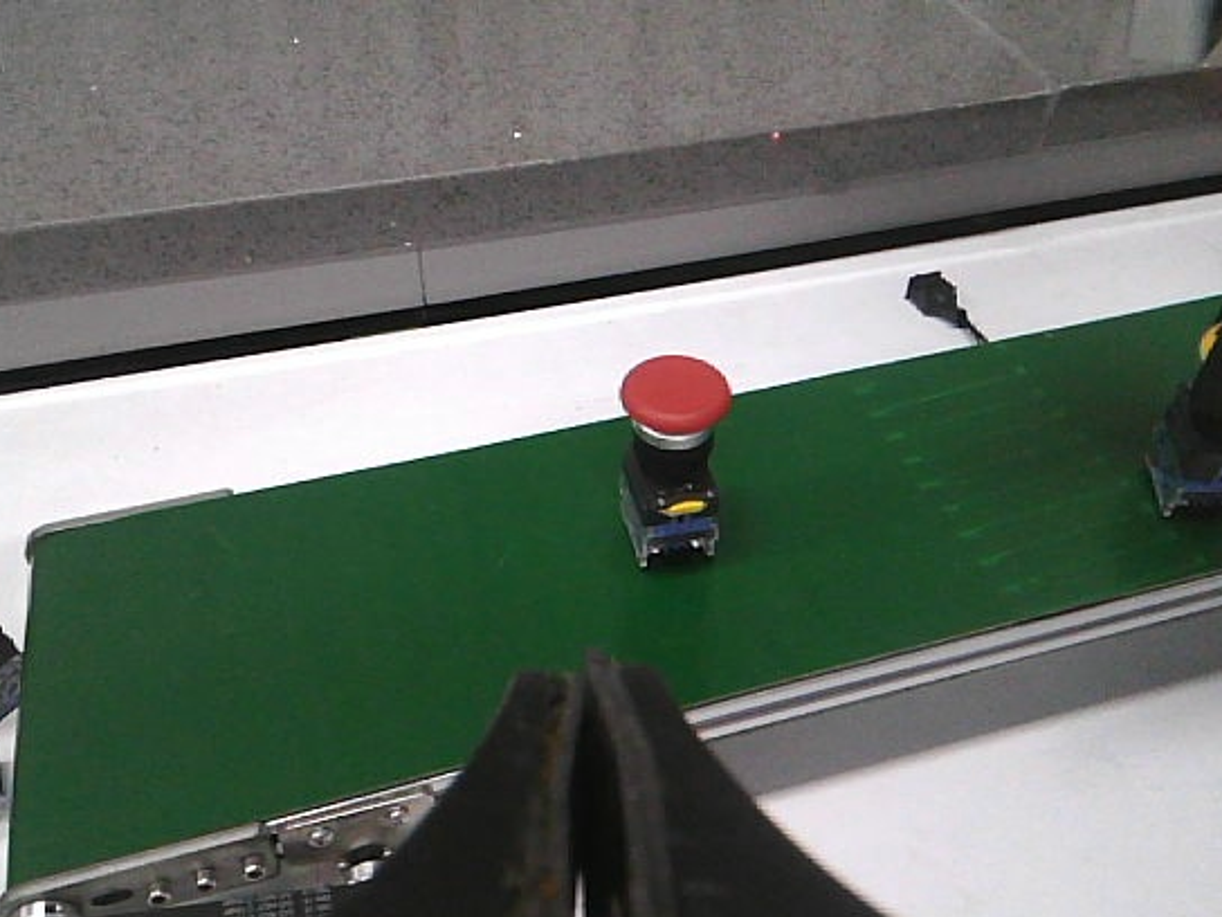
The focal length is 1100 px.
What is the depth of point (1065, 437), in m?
0.475
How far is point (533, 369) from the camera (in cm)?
61.6
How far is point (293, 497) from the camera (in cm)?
44.9
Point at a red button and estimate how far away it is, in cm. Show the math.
Position in the image: (672, 394)
Opposite edges: (621, 395), (731, 395)
Size in pixels = 731 - 621 = 110 px
Actual size: about 3.7 cm
Depth = focal length * actual size / size in pixels = 1100 * 3.7 / 110 = 37.0 cm
